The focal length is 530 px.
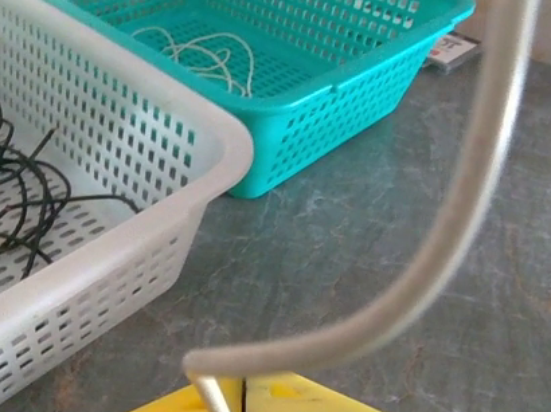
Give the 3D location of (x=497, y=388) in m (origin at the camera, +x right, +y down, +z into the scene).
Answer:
(0.118, 0.097, 0.287)

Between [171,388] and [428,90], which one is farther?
[428,90]

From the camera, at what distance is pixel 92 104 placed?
1.109 feet

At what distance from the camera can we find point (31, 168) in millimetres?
351

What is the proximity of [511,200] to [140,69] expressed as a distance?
0.284 meters

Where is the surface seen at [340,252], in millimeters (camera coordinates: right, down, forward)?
(42, 31, 351)

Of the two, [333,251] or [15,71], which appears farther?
[15,71]

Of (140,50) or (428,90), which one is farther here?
(428,90)

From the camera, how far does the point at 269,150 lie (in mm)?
328

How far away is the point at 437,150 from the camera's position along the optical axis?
0.445 meters

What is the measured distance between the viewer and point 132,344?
287 mm

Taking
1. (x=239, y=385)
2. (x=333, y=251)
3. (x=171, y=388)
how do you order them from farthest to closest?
(x=333, y=251)
(x=171, y=388)
(x=239, y=385)

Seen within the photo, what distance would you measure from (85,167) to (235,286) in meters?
0.138

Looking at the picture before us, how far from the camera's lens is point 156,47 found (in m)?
0.543

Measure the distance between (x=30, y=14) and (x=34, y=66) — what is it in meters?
0.037

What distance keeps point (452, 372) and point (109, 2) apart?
0.468 m

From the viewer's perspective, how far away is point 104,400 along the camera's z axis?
262 millimetres

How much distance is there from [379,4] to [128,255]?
36.3 centimetres

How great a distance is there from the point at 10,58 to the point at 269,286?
0.881 ft

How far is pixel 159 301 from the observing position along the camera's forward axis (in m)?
0.310

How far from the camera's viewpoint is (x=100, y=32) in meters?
0.332

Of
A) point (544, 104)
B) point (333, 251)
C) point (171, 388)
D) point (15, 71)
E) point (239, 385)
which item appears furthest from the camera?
point (544, 104)

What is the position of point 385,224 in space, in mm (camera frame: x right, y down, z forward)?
(76, 13, 374)
